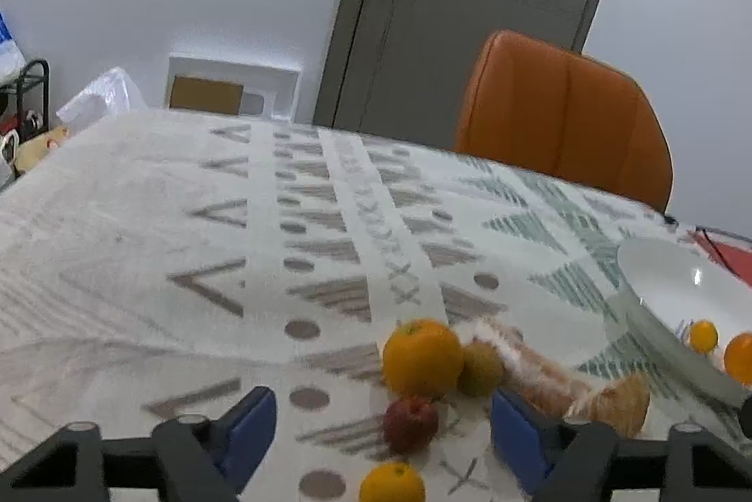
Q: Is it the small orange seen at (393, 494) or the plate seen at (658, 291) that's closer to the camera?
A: small orange
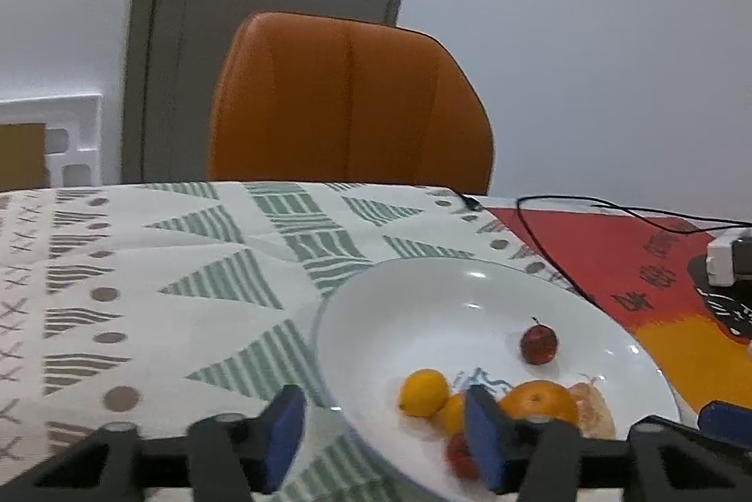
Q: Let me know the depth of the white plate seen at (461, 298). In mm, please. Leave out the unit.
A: 329
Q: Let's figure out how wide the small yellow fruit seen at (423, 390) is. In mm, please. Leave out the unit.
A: 28
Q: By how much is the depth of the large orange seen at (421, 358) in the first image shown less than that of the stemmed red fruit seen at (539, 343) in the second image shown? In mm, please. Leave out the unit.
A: 79
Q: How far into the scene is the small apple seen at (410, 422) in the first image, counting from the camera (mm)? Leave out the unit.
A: 205
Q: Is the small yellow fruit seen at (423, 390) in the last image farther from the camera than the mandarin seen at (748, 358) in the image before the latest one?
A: No
